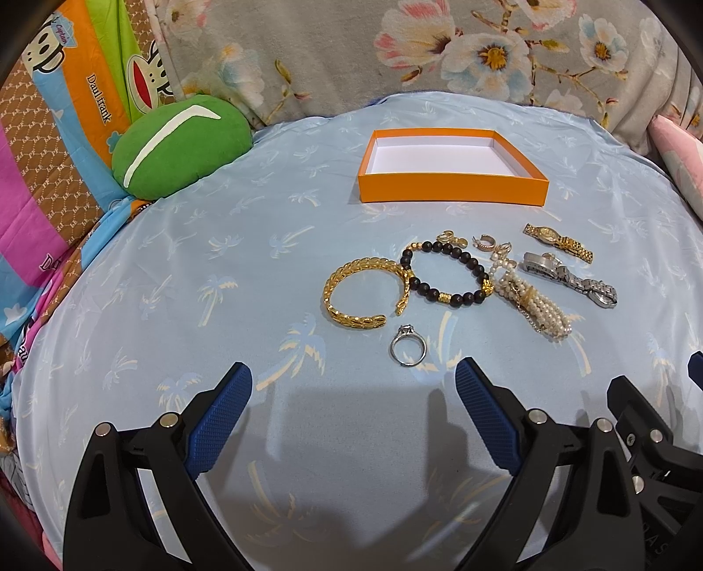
Is it more than 10 inches from the camera to pixel column 240, row 171? (Y/N)

Y

Which one is deeper in the image, the green plush cushion at column 180, row 145 or the silver watch at column 570, row 277?

the green plush cushion

Distance of the empty orange box at column 452, row 188 from the lens?

around 9.6 inches

What's the depth to pixel column 409, row 479?

around 3.8 inches

How far is pixel column 277, row 103 to the gold watch at column 555, row 240?

around 25.5 inches

